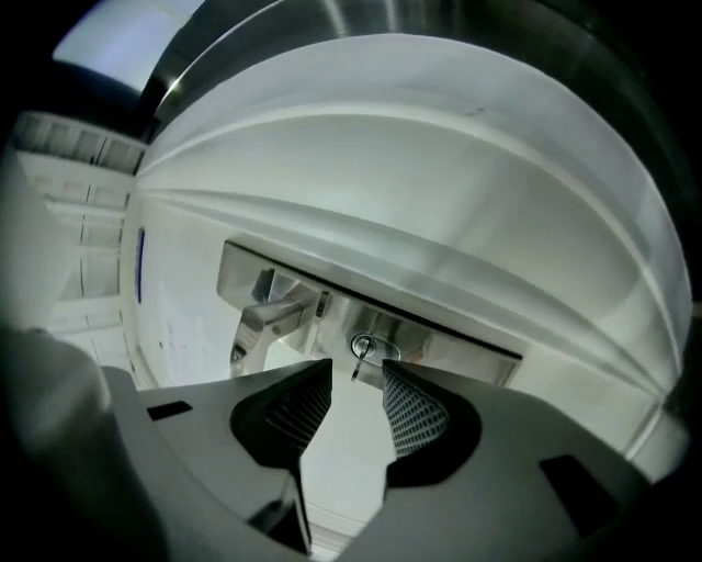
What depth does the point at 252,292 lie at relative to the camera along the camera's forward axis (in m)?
0.15

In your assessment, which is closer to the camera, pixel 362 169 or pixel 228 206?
pixel 362 169

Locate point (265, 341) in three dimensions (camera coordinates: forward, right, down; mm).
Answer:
(94, -55, 40)

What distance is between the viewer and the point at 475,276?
0.251ft

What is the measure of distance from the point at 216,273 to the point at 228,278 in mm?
36

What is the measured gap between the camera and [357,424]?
0.449 ft

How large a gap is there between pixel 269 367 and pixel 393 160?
8.59 inches

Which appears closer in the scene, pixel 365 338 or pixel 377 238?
pixel 377 238

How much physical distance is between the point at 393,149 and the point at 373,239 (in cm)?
5.5

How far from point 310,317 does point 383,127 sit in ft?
0.47

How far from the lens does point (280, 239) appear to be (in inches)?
4.48

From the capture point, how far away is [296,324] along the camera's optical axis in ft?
0.42

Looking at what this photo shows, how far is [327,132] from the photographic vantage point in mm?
88

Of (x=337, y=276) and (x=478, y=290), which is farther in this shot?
(x=337, y=276)

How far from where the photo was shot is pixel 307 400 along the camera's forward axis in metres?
0.08

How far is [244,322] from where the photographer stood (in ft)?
0.29

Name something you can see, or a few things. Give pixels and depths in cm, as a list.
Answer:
- lever handle (274, 316): 9.9 cm
- metal lock plate (462, 353): 10.3 cm
- small key (360, 361): 12.3 cm

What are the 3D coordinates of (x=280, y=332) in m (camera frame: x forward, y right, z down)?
(0.108, -0.050, 0.038)
